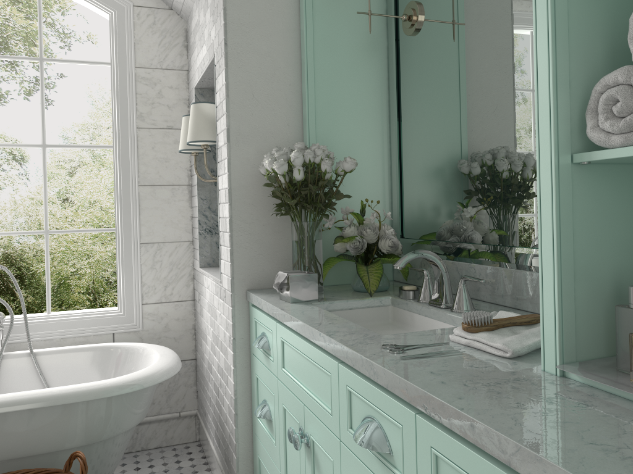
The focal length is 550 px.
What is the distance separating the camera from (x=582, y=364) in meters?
1.10

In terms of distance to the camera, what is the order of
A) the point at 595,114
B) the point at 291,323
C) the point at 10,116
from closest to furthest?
the point at 595,114 → the point at 291,323 → the point at 10,116

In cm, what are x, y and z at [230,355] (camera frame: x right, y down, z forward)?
(-39, 64, 248)

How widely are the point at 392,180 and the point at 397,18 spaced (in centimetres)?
76

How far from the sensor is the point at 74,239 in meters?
8.00

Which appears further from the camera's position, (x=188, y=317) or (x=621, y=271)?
(x=188, y=317)

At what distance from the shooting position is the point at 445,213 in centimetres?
225

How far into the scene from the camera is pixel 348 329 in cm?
161

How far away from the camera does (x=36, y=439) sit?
7.66ft

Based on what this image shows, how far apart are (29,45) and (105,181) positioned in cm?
218

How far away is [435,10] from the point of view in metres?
2.28

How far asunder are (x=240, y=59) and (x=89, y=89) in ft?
21.2

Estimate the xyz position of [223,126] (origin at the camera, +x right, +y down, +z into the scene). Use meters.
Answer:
(-0.42, -0.40, 2.50)

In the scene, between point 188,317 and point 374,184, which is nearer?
point 374,184

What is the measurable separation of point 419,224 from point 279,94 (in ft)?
2.86

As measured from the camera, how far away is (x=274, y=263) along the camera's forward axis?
8.23 feet

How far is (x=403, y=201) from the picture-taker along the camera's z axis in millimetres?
2571

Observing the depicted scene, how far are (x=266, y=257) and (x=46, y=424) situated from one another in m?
1.17

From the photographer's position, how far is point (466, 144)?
2.10m

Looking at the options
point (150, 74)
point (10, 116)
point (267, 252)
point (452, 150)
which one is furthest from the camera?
point (10, 116)

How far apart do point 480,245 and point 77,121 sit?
24.3ft

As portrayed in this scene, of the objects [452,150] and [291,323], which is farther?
[452,150]

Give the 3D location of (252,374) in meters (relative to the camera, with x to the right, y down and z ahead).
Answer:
(-0.28, 0.72, 2.44)
